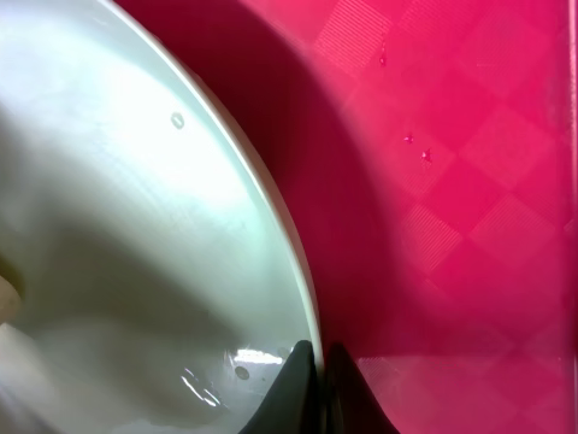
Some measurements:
Euclidean distance the point at [184, 166] to the point at [341, 416] (centimetres): 6.5
Euclidean distance the point at [37, 88] to the point at [206, 415] (centimetres): 10.1
Euclidean distance the point at [414, 156] to the point at [213, 174] (centimetres): 4.6
